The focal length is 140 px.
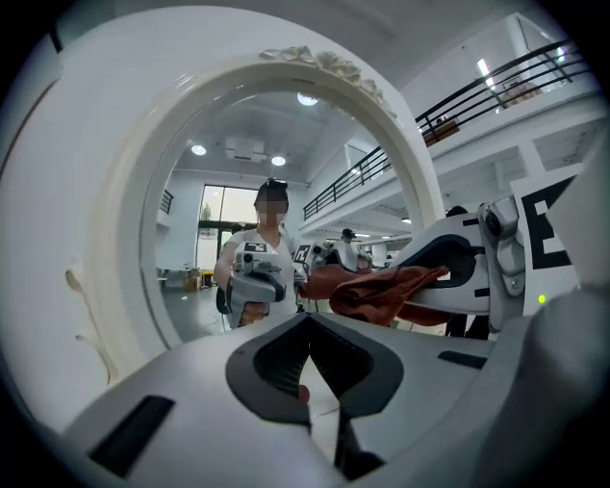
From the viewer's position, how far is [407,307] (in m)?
0.123

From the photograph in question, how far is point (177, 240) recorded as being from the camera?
466.4 centimetres

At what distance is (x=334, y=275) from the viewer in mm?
206

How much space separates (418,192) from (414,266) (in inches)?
9.17

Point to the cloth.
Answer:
[382,290]

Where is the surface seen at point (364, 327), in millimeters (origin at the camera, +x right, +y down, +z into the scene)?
(35, 50, 76)

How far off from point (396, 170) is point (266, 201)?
53.9 cm

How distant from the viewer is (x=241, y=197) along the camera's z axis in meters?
6.111

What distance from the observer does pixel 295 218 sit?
673.8 cm

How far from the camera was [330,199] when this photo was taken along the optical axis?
16.773 feet

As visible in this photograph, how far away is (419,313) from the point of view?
0.113 metres

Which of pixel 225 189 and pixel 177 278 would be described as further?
pixel 225 189

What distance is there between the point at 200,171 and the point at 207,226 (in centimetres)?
244.7

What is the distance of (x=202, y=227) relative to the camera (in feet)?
17.858

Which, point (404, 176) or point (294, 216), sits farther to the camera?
point (294, 216)

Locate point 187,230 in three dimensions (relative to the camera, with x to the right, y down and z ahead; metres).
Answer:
(-4.674, -0.517, 4.860)

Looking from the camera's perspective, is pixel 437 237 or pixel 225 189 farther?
pixel 225 189

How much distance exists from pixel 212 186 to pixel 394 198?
6.859m
